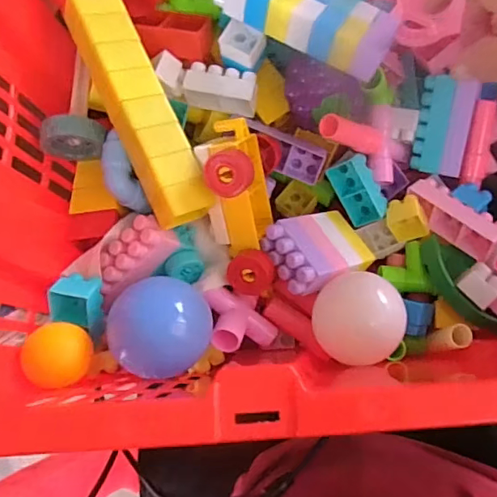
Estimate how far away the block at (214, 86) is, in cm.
34.1
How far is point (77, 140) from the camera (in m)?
0.304
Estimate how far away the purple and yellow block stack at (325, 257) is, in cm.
33.2
